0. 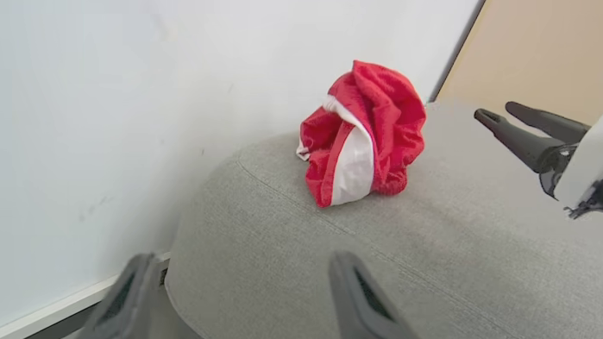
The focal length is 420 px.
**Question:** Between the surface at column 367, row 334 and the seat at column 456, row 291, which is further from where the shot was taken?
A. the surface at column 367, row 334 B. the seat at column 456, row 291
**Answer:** B.

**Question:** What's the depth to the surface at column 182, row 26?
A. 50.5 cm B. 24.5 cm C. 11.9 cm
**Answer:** A.

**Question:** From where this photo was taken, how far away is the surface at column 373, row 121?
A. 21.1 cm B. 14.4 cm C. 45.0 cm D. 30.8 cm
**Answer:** C.

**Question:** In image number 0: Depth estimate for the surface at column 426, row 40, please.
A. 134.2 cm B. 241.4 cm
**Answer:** A.

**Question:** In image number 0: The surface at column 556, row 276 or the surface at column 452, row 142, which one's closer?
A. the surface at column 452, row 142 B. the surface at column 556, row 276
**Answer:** B.

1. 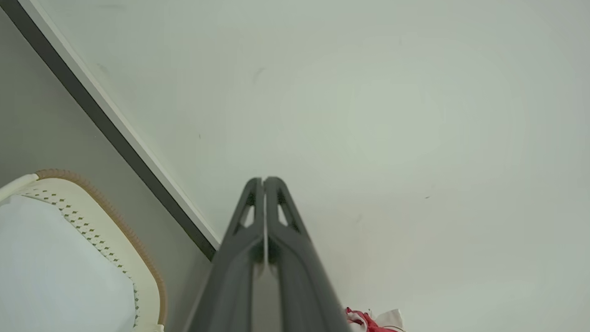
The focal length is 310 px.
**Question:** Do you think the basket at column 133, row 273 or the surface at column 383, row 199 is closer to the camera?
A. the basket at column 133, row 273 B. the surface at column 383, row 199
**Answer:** A.

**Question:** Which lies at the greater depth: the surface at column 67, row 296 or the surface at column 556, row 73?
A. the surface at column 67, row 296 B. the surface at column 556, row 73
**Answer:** B.

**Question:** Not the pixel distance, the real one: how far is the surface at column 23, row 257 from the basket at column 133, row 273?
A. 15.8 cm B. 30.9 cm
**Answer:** A.

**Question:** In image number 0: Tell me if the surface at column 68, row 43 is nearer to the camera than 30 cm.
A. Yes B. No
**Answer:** B.

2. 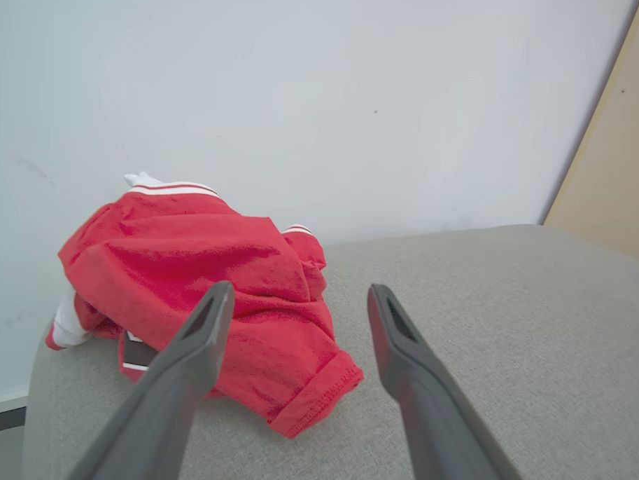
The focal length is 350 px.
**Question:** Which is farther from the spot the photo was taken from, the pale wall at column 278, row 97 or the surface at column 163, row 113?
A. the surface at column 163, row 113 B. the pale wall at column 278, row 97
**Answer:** B.

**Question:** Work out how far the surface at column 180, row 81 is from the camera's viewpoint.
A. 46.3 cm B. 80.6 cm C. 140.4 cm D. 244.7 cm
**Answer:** A.

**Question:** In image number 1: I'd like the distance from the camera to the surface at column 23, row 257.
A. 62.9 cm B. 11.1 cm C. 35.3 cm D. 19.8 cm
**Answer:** C.

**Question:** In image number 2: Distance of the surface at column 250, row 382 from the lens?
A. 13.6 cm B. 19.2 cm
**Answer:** B.

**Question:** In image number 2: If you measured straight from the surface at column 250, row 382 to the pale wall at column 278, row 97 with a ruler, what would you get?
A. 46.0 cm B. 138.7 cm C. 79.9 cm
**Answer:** A.

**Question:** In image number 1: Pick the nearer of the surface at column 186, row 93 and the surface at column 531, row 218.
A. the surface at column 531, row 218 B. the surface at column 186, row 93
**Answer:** B.

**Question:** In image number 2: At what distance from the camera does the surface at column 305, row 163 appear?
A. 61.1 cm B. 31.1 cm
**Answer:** A.

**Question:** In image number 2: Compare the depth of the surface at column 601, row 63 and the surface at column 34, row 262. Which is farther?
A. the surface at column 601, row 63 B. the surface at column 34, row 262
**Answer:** A.

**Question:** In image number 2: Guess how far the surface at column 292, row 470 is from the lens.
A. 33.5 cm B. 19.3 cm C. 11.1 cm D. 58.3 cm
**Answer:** B.

